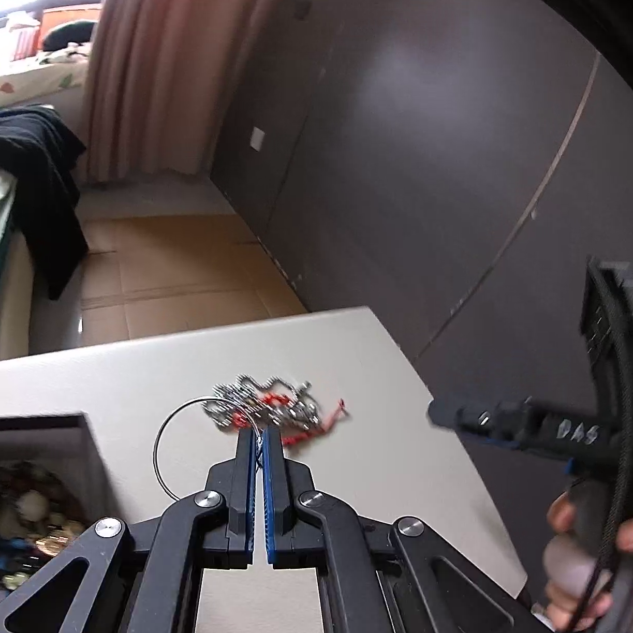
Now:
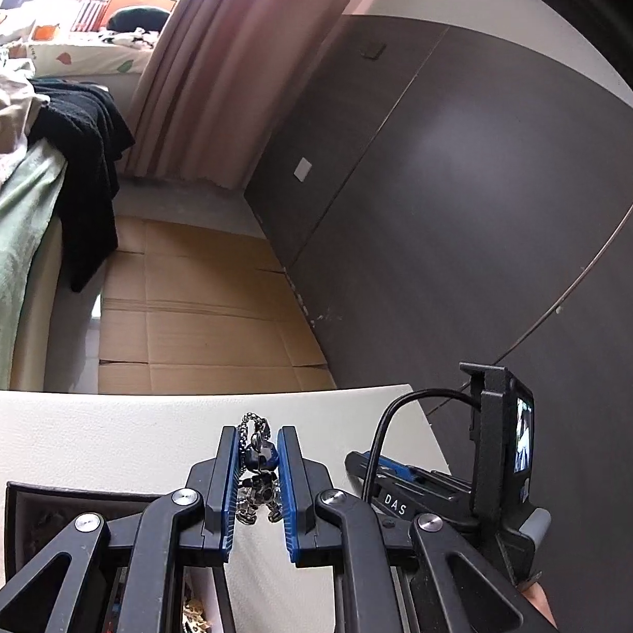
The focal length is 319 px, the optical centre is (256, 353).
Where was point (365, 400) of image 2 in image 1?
[311, 327]
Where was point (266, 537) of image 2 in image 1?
[190, 476]
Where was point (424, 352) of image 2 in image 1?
[405, 288]
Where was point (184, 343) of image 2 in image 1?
[165, 327]
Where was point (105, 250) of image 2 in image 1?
[76, 254]
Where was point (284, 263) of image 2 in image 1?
[258, 233]
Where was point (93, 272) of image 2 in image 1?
[68, 278]
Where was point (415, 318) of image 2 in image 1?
[390, 256]
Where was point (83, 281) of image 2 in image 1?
[59, 288]
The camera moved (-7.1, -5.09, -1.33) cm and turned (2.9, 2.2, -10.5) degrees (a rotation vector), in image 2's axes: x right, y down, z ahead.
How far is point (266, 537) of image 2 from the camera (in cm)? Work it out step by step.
Match in image 1: (190, 476)
Lens distortion: too large to triangulate
Depth: about 19.8 cm
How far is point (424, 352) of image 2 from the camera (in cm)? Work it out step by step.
Match in image 1: (405, 288)
Lens distortion: too large to triangulate
Depth: about 70.2 cm
